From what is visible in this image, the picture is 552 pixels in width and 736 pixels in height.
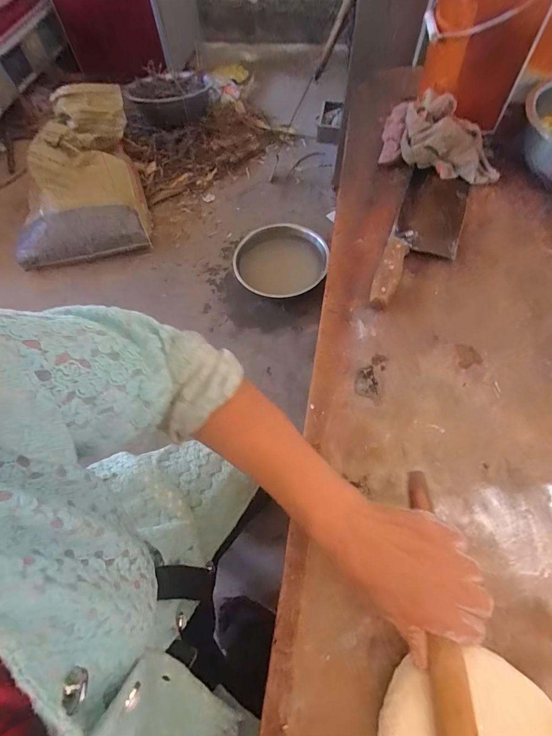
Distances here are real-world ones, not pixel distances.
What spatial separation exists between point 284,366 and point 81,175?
3.279ft

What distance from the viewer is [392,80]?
1.007 m

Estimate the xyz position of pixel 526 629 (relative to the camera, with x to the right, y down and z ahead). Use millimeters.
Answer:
(216, 225, 329)

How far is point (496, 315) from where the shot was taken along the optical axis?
1.514 ft

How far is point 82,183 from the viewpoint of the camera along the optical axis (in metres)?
1.243

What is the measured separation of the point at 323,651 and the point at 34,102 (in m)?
2.166

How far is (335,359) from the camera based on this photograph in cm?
45.1

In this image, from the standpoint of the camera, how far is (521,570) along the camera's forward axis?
1.145 feet

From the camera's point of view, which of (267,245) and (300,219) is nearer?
(267,245)

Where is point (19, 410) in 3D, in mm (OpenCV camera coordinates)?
(-123, 20, 171)

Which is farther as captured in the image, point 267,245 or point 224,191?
point 224,191

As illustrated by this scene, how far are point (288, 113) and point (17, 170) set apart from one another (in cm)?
115.1

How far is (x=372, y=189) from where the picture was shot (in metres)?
0.571

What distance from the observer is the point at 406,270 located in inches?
19.24

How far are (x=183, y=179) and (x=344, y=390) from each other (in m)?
1.241

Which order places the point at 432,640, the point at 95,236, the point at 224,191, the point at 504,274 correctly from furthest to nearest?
1. the point at 224,191
2. the point at 95,236
3. the point at 504,274
4. the point at 432,640

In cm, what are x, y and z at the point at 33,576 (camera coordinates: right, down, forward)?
(-12.4, 10.6, 18.7)

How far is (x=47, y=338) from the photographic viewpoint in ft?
0.686

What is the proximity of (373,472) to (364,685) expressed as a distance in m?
0.174

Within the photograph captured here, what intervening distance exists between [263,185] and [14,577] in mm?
1386

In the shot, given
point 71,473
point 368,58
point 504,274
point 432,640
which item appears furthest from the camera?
point 368,58

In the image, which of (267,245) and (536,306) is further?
(267,245)

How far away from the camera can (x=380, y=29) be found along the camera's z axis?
0.900 meters
